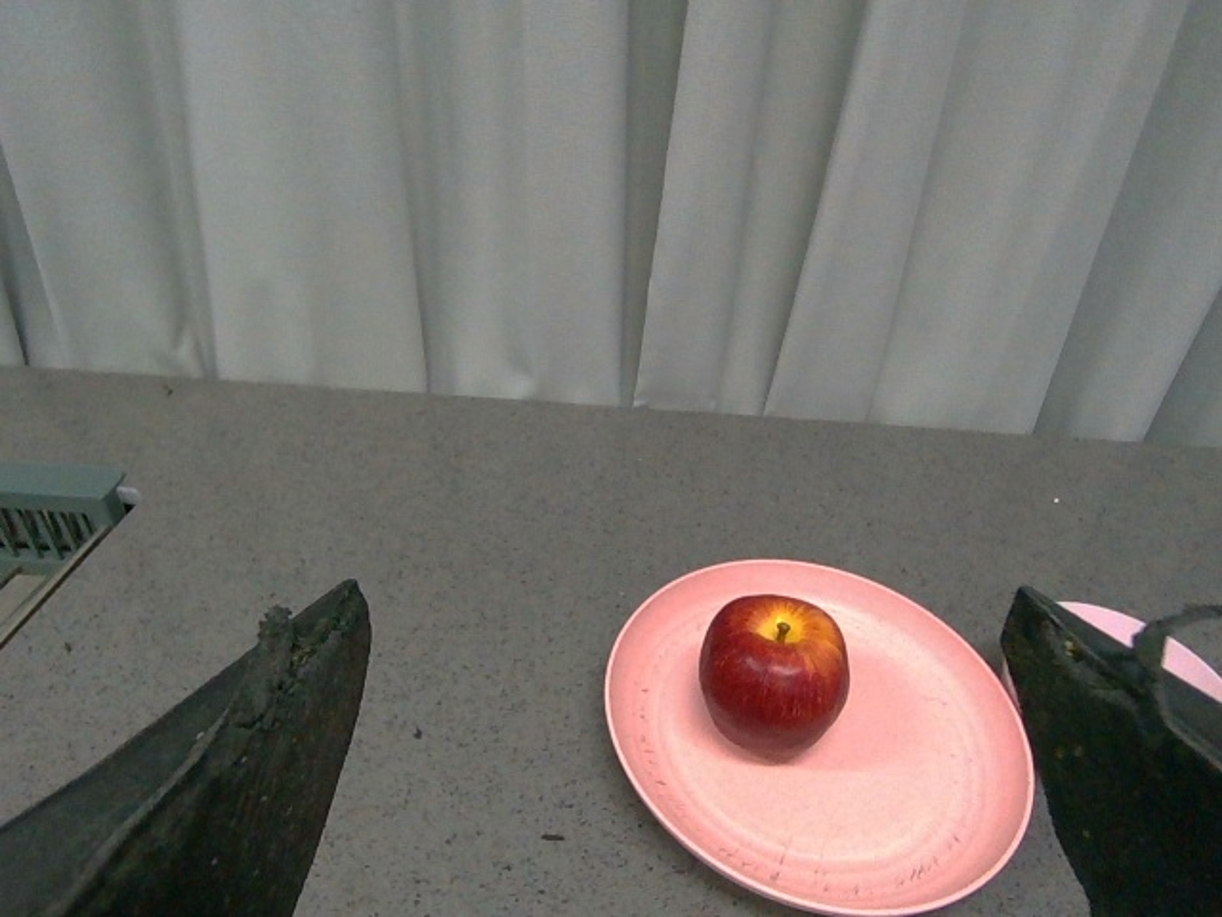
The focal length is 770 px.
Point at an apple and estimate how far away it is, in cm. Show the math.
Position in the image: (774, 658)
Edges: (774, 595), (774, 757)
Size in pixels = 757 − 595 = 162 px
Real size ≈ 8.3 cm
Depth = focal length × real size ÷ size in pixels = 770 × 8.3 ÷ 162 = 39.5 cm
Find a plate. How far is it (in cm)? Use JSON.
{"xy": [902, 812], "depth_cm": 38.6}
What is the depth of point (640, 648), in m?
0.451
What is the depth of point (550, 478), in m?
0.627
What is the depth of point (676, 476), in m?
0.641
